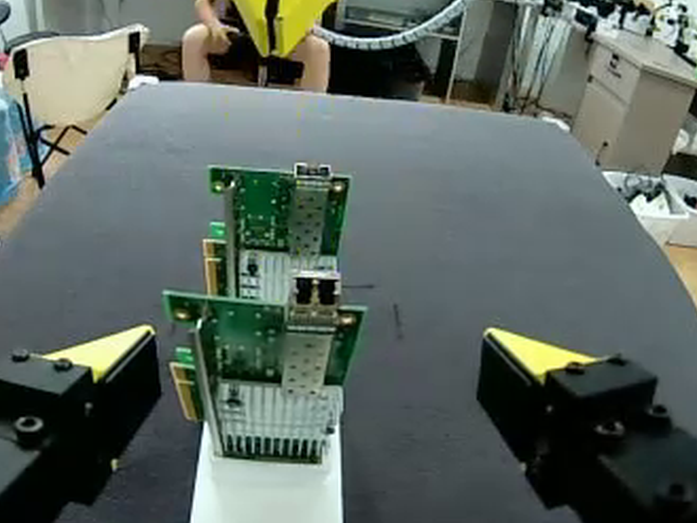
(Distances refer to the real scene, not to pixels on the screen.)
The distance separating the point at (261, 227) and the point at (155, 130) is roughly 0.36m.
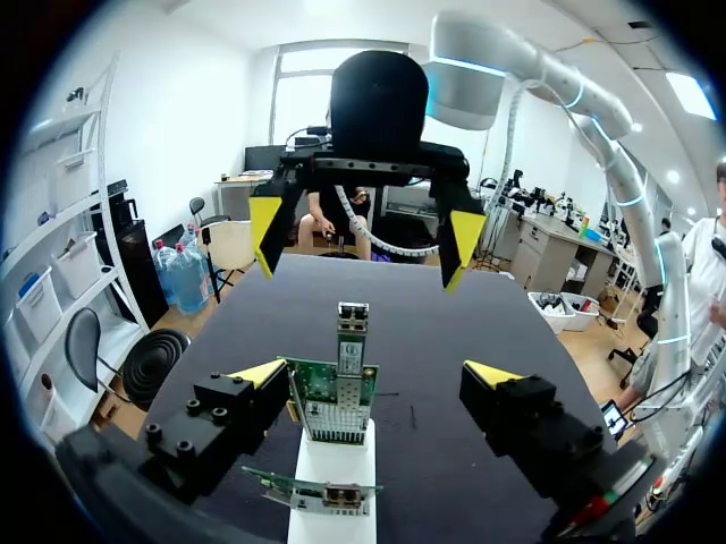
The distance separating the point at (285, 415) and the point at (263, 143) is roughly 3.33m.
